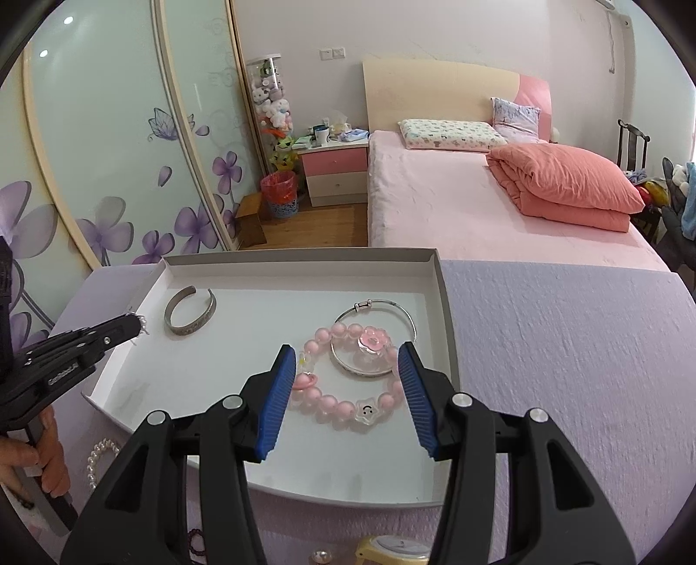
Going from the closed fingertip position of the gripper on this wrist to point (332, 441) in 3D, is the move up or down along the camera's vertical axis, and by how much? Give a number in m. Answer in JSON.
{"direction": "down", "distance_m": 0.071}

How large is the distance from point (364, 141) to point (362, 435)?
5.758 feet

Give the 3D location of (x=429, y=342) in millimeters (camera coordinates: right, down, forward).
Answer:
(66, 48, 204)

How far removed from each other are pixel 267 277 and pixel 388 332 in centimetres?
14.1

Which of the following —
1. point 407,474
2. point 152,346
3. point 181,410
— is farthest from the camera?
point 152,346

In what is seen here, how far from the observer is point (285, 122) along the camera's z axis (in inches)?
64.37

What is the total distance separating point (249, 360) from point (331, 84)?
200.7 centimetres

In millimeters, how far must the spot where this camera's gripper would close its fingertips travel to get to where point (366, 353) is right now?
77

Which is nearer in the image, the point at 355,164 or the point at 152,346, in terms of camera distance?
the point at 152,346

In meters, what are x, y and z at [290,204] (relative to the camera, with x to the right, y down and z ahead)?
(-0.398, -0.539, 1.787)

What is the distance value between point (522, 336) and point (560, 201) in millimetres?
905

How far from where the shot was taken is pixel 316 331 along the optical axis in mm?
210

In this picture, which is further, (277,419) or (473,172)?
(473,172)

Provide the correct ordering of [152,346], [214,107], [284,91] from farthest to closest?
[284,91]
[214,107]
[152,346]

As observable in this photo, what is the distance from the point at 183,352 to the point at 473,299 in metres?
0.283

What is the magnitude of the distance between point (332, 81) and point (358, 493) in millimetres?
2116

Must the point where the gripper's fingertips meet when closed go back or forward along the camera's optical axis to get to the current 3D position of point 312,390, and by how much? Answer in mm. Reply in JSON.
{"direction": "forward", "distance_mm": 48}

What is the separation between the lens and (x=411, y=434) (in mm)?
154

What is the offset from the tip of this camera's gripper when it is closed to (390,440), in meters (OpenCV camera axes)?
(0.027, 0.068, 0.024)

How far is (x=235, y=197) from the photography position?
1635mm

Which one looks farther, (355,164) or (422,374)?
(355,164)

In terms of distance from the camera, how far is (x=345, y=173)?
1711 mm

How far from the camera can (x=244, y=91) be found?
1527 millimetres

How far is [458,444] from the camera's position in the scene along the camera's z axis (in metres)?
0.061

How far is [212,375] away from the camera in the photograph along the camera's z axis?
201 millimetres

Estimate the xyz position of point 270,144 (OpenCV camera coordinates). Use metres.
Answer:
(-0.578, -1.039, 1.776)

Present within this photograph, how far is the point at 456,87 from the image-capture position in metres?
1.412
